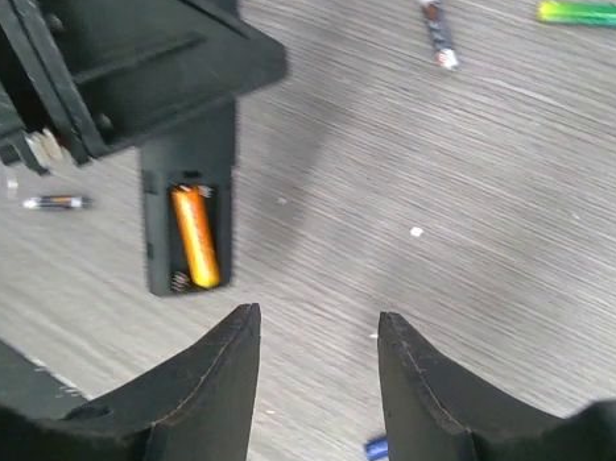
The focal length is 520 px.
Q: Can you tell how far the spot at pixel (218,160) is from the camera, in meters? Digits only.
A: 0.205
Q: Is the distance from the camera to the spot at pixel (178,427) greater than the distance to the spot at pixel (511,153)? True or false?
A: False.
Q: Distance of the spot at pixel (409,57) from the lens, in meters? Digits only.
A: 0.291
Q: depth from camera for the spot at pixel (574,308)
Answer in meters. Digits only.
A: 0.257
Q: So which is further, the spot at pixel (206,200) or the spot at pixel (598,210)?
A: spot at pixel (598,210)
Q: Estimate, in the real 3D scene, the distance from the spot at pixel (206,200) to the spot at pixel (598,210). Answer in meters. Digits only.
A: 0.194
